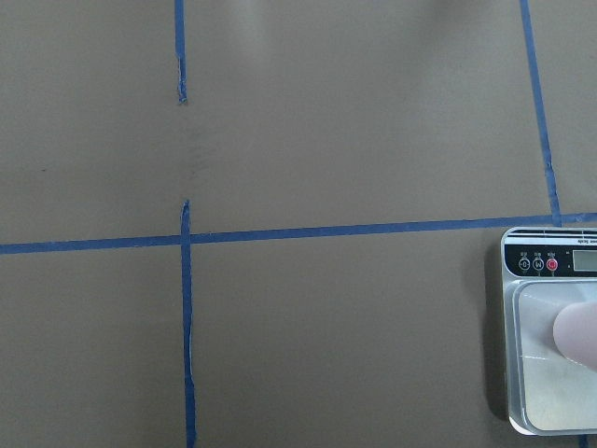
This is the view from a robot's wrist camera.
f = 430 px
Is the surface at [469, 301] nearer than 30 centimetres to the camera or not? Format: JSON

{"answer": false}

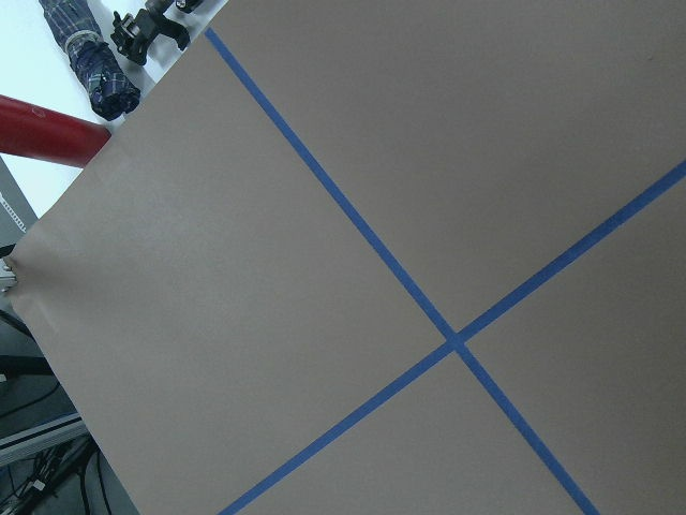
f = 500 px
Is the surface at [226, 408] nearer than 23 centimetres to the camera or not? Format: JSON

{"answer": false}

